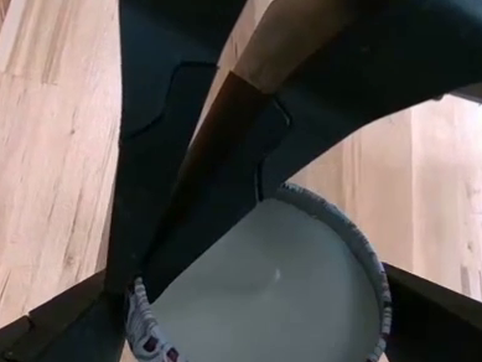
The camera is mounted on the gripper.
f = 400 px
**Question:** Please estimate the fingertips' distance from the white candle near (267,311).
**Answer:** Approximately 1.8cm

